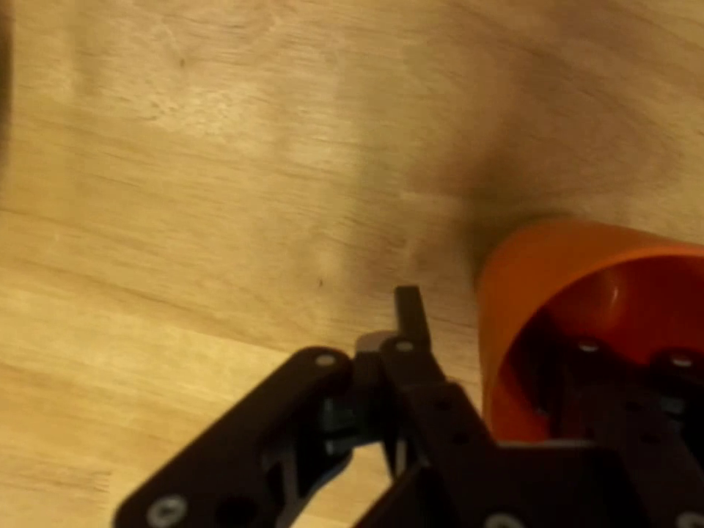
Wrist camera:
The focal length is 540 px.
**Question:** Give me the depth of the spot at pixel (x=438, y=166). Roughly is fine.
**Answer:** 21 centimetres

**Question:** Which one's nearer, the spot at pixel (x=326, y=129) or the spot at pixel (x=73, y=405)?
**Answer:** The spot at pixel (x=326, y=129)

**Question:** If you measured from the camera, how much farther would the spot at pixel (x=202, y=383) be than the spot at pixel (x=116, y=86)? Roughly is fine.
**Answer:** 4 centimetres

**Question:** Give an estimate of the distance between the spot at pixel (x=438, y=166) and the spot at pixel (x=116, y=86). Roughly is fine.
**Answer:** 13 centimetres

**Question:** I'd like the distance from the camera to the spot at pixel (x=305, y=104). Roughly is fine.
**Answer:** 21 centimetres

